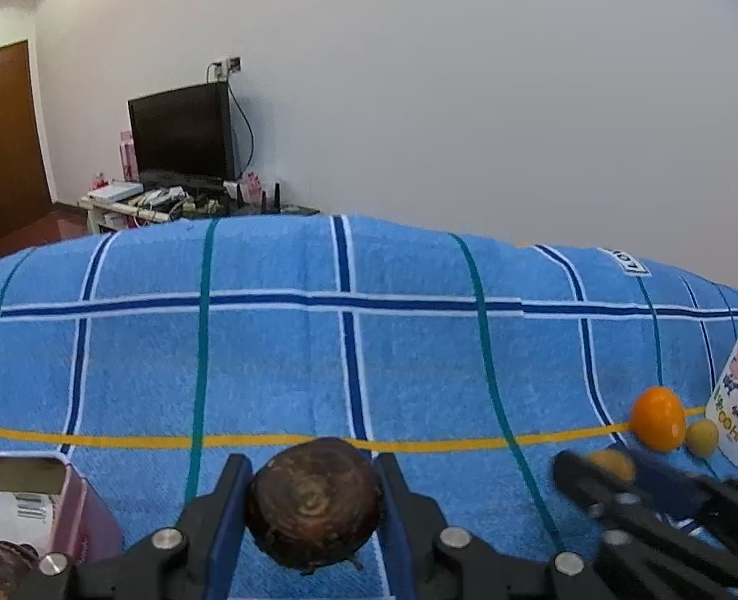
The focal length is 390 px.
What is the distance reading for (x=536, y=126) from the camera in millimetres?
963

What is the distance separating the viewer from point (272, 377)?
7.46 inches

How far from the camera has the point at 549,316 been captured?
0.741 feet

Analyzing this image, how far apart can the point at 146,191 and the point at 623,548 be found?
2160 millimetres

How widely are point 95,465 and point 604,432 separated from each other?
0.918 ft

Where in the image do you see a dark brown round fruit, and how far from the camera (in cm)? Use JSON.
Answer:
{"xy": [316, 507], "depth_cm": 8.7}

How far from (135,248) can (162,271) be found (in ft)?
0.099

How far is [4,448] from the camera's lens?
134 millimetres

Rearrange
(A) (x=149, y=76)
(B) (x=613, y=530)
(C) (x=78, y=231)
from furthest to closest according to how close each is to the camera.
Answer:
(C) (x=78, y=231), (A) (x=149, y=76), (B) (x=613, y=530)

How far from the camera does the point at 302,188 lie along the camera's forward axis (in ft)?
4.874

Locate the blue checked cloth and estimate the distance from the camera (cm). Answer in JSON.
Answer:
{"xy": [291, 358], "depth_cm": 19.5}

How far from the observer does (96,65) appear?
1826 millimetres

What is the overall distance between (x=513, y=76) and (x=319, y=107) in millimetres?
690

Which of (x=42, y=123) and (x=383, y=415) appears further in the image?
(x=42, y=123)

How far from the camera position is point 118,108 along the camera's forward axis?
1.897m

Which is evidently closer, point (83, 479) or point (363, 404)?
point (83, 479)

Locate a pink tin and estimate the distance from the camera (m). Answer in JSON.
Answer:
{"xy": [87, 504], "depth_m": 0.093}

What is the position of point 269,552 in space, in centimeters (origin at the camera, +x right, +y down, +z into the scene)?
(-2.5, 6.5, 8.4)

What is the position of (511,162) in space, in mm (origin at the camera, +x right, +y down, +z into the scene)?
(425, -415, 1049)

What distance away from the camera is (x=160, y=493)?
13.4 centimetres
